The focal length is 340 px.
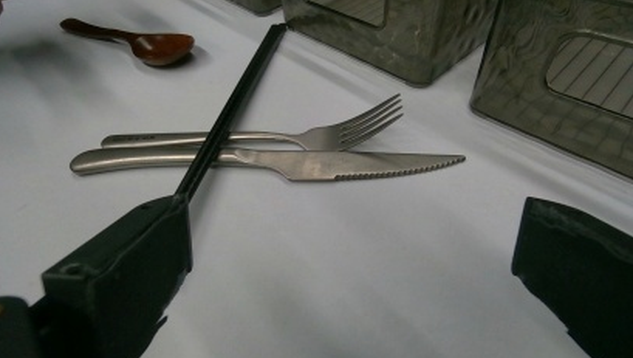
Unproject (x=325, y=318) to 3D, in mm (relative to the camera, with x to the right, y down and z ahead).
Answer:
(4, 57, 137)

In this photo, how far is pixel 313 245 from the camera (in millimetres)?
159

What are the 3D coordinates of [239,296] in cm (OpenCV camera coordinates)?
(-3.4, 5.1, 14.6)

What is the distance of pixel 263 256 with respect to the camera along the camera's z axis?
157mm

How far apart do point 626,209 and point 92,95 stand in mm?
347

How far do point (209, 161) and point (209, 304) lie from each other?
0.082m

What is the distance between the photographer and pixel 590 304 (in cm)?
6.7

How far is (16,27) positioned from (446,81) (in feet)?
1.455

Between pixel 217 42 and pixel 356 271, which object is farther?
pixel 217 42

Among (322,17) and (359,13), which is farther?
(322,17)

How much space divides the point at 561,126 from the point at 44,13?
0.508 metres

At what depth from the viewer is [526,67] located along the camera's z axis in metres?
0.169

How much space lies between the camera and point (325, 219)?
0.167 m

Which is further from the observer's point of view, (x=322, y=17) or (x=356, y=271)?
(x=322, y=17)

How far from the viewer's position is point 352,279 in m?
0.146

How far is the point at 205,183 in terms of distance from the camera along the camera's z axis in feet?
0.627

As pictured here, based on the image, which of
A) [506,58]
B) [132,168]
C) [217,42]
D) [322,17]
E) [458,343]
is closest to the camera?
[458,343]

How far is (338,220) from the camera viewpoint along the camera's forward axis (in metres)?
0.166

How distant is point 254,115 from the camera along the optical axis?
0.741 ft

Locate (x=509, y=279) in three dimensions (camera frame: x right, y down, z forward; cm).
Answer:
(8.0, 4.2, 13.8)

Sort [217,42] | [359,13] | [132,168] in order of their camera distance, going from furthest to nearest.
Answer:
[217,42] → [359,13] → [132,168]

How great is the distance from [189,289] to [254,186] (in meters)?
0.062

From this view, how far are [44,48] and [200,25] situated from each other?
0.505 ft
